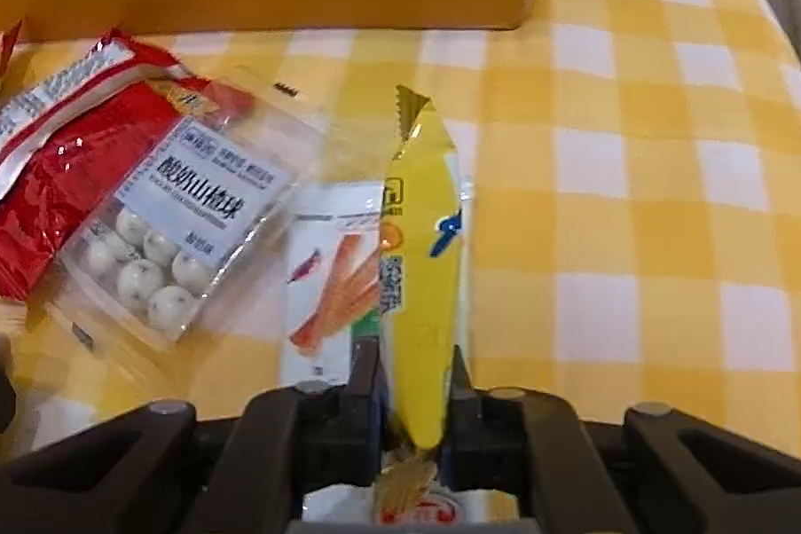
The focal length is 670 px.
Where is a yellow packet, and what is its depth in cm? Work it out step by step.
Position in the image: (420, 268)
Opposite edges: (380, 298), (456, 300)
Apparent span = sqrt((456 - 380)^2 + (300 - 298)^2) = 76 px
Real span ≈ 1.2 cm
Depth = focal length * real span / apparent span = 670 * 1.2 / 76 = 10.6 cm
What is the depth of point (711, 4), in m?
0.294
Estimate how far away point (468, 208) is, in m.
0.225
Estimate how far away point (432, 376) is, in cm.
10.0
